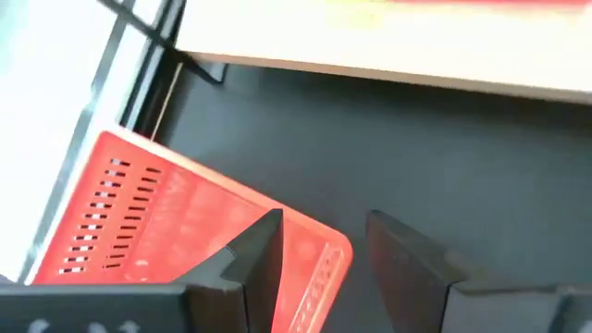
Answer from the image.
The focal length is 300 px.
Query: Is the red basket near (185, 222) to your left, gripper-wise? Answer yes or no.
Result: Yes
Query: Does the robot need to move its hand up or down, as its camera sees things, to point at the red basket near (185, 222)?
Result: Down
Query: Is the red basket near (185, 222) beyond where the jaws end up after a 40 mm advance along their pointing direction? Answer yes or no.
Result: Yes
